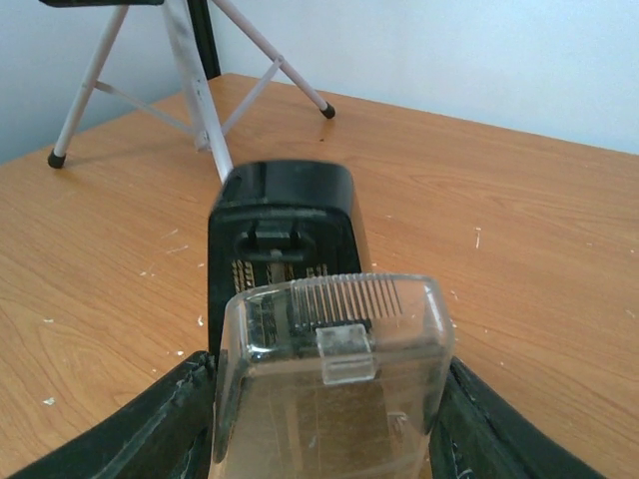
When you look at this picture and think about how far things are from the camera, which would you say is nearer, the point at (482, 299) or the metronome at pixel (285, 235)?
The metronome at pixel (285, 235) is closest.
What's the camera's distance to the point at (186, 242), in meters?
About 0.401 m.
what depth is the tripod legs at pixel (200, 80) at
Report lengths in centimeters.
The tripod legs at pixel (200, 80) sits about 32.4 cm away.
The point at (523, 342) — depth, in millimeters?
The depth is 294 mm.
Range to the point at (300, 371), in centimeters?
The depth is 7.1 cm.
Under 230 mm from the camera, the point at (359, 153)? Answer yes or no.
No.
